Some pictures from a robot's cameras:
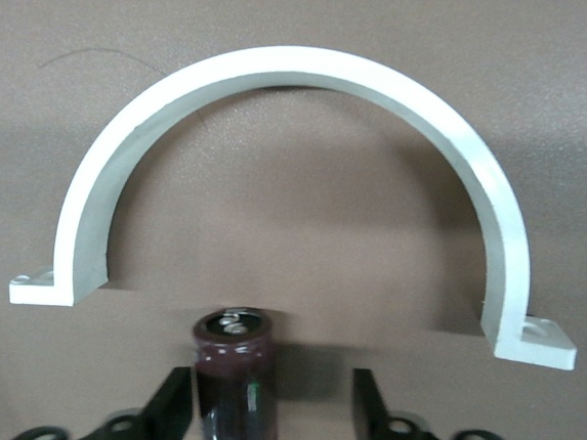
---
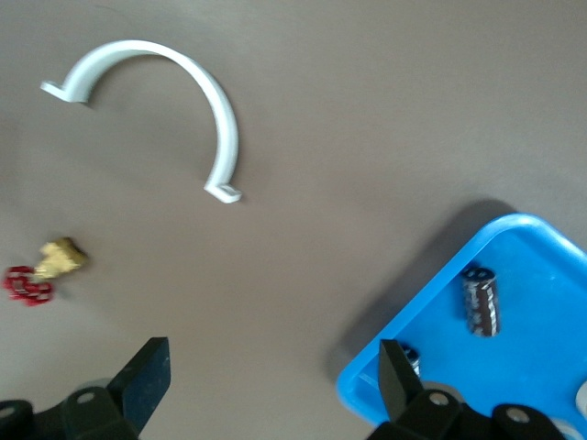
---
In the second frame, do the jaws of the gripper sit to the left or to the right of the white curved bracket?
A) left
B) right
B
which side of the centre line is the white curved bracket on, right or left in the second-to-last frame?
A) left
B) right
B
